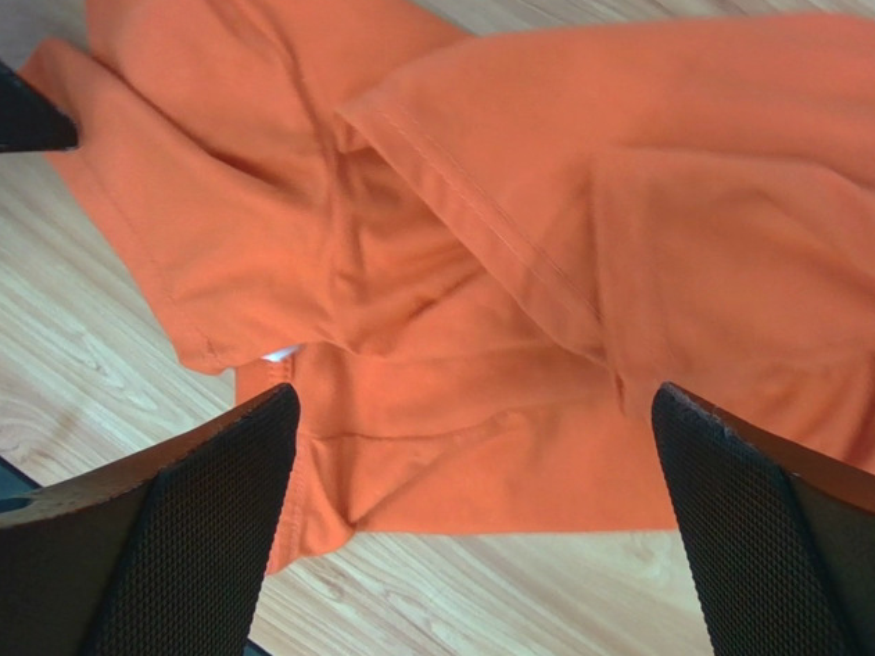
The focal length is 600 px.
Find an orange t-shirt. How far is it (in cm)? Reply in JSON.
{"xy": [538, 219], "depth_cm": 20.0}
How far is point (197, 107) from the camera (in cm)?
23.8
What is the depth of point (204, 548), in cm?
10.0
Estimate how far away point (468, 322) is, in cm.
23.0
